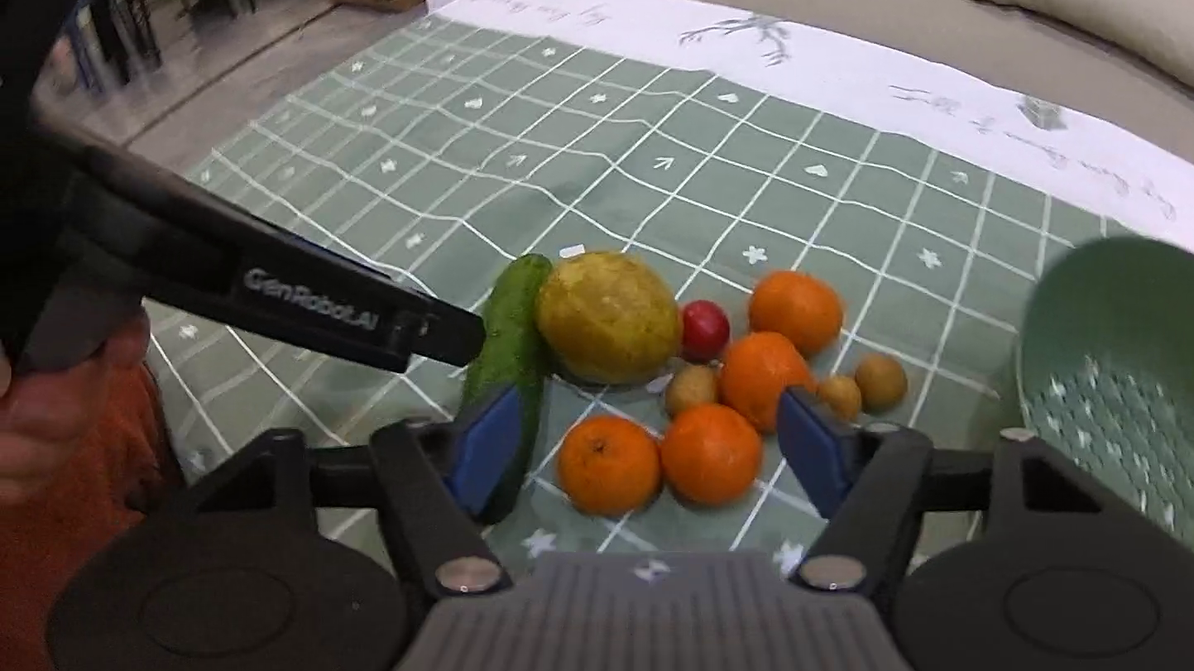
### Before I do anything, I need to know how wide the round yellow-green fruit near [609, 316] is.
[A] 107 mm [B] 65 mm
[B] 65 mm

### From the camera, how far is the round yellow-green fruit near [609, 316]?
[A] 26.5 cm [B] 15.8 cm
[A] 26.5 cm

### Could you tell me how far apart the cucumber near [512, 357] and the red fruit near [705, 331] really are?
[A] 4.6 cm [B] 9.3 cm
[B] 9.3 cm

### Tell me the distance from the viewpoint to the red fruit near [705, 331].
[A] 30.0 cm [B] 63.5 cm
[A] 30.0 cm

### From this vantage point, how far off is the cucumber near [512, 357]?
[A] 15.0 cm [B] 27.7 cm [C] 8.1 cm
[B] 27.7 cm

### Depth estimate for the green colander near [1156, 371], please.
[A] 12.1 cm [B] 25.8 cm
[B] 25.8 cm

